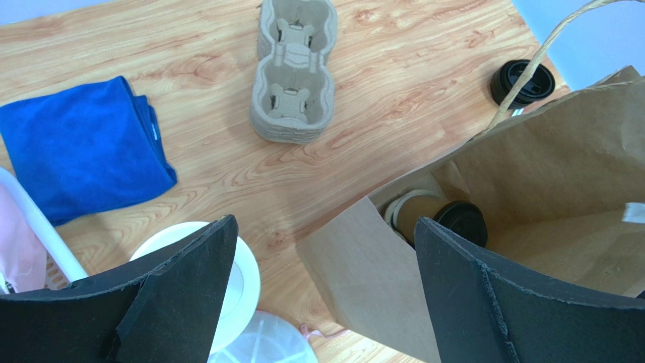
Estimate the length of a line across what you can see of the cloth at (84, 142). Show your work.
Actual size ≈ 16.6 cm
Edge pixels: (70, 88), (103, 211)
Apparent size = sqrt((103 - 70)^2 + (211 - 88)^2) = 127 px
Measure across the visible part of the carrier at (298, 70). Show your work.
Actual size ≈ 9.7 cm
Edge pixels: (256, 69), (329, 72)
Apparent size = sqrt((329 - 256)^2 + (72 - 69)^2) = 73 px
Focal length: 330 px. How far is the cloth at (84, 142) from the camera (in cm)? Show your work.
Depth = focal length * actual size / apparent size = 330 * 16.6 / 127 = 43.1 cm
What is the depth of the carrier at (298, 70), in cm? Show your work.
Depth = focal length * actual size / apparent size = 330 * 9.7 / 73 = 43.8 cm
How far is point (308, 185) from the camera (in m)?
0.491
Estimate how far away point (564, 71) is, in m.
0.719
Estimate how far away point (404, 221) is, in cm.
45.1
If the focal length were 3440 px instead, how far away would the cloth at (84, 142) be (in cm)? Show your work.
Depth = focal length * actual size / apparent size = 3440 * 16.6 / 127 = 449.6 cm
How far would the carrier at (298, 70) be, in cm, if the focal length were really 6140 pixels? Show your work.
Depth = focal length * actual size / apparent size = 6140 * 9.7 / 73 = 815.9 cm
